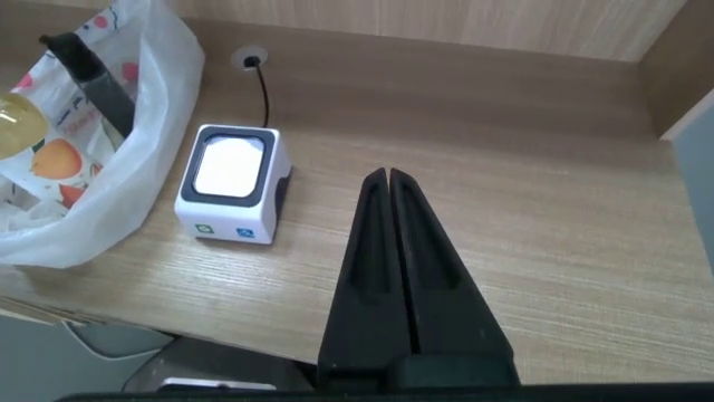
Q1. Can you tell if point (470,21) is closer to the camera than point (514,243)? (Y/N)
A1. N.

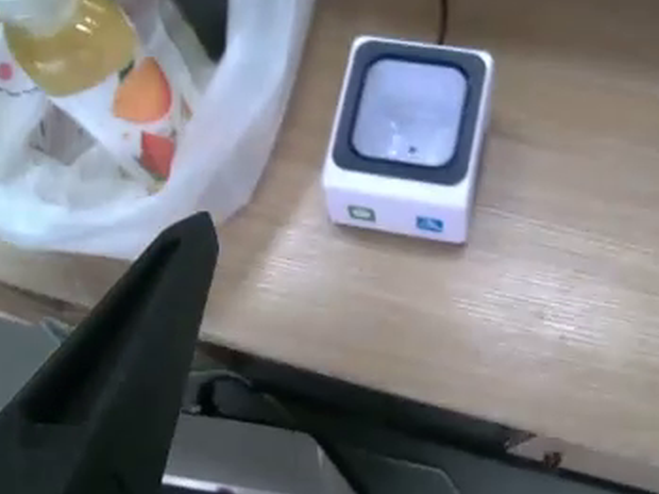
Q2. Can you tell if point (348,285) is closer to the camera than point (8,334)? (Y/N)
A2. Y.

